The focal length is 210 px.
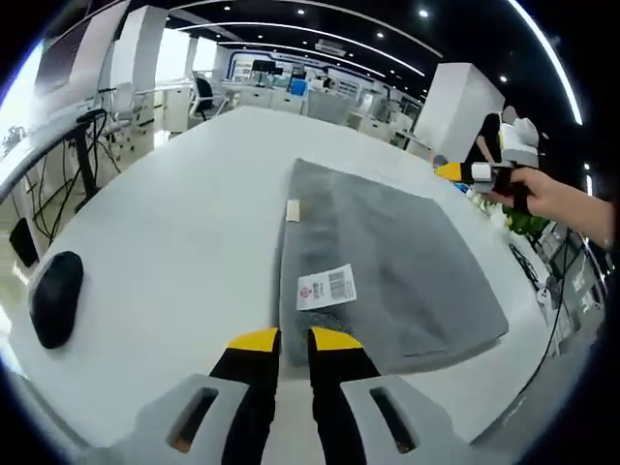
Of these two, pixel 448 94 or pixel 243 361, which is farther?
pixel 448 94

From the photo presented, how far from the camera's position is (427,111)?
111.35 inches

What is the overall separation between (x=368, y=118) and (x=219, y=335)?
286.3 centimetres

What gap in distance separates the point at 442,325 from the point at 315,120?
38.71 inches

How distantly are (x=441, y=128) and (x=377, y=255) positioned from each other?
11.731 feet

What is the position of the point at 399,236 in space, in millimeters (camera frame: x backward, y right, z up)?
(-282, 143, -2)

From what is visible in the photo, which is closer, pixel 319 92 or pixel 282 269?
pixel 282 269

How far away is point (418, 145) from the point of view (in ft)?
9.454

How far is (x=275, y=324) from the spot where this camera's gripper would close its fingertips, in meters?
0.035

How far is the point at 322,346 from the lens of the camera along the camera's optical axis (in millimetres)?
86

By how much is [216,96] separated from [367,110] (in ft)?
8.072

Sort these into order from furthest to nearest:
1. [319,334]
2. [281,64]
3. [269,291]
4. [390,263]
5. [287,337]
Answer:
1. [281,64]
2. [390,263]
3. [269,291]
4. [287,337]
5. [319,334]

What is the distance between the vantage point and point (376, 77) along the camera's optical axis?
4572 mm

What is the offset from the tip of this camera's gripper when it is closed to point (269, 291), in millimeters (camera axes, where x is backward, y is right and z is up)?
(-45, -26, 3)

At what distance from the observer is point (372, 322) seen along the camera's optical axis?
6.53 inches

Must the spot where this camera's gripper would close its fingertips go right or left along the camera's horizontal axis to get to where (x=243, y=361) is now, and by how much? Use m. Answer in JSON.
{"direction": "left", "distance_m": 0.022}

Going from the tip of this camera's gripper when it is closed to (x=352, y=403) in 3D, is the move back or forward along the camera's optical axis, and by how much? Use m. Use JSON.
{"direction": "back", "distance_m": 0.077}

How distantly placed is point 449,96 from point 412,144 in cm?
124.1

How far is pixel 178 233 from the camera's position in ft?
0.611

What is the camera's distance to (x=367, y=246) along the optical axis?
245 millimetres

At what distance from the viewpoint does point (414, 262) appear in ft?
0.808

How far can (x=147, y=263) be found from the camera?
149 mm

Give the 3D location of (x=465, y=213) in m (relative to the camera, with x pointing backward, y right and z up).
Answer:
(-0.525, 0.541, 0.074)

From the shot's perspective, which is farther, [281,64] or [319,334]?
[281,64]

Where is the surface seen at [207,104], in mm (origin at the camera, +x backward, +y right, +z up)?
(-1728, -1046, 1439)

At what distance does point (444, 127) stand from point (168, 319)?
3.751 metres

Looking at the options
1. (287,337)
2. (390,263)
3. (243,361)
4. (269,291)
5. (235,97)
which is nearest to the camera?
(243,361)
